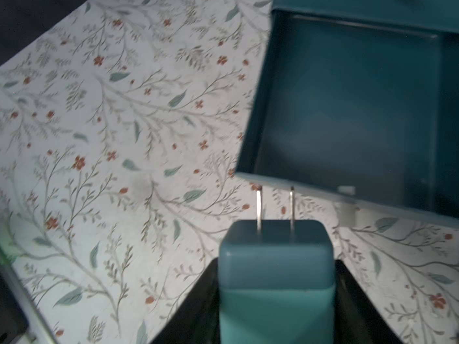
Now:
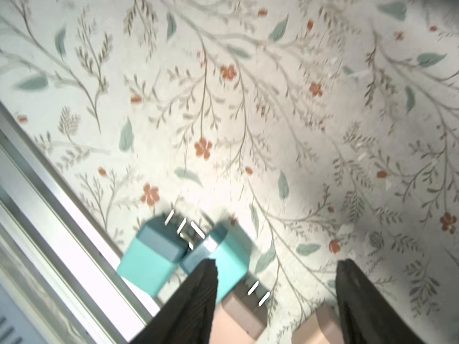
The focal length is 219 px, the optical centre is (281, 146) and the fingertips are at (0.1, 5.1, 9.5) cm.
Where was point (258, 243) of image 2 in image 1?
out of view
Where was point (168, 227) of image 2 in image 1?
out of view
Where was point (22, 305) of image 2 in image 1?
out of view
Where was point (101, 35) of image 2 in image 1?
[124, 247]
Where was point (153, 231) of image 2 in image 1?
out of view
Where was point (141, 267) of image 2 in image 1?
out of view
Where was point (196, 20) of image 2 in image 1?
[195, 222]
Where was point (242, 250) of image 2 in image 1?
out of view
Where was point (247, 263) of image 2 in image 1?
out of view
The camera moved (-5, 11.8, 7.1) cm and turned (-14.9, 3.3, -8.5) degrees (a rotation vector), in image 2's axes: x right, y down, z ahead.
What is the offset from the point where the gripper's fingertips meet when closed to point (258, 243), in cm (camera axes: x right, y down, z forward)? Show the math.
Same point in image 1: out of view, so can't triangulate
Depth by eye ≈ 21.1 cm
Right of the camera ≈ -2.1 cm
Down from the camera ≈ 8.8 cm
Offset = (right, down, depth) − fingertips = (-2.1, 8.8, 21.1) − (0.1, 5.1, 9.5) = (-2.2, 3.7, 11.6) cm
If I closed now, would that point be between the fingertips? no
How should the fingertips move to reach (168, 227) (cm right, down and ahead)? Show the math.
Same point in image 1: out of view, so can't triangulate
Depth by eye ≈ 19.8 cm
Right of the camera ≈ -10.2 cm
Down from the camera ≈ 6.8 cm
Offset = (right, down, depth) − fingertips = (-10.2, 6.8, 19.8) − (0.1, 5.1, 9.5) = (-10.3, 1.7, 10.3) cm
If I closed now, would that point be between the fingertips? no
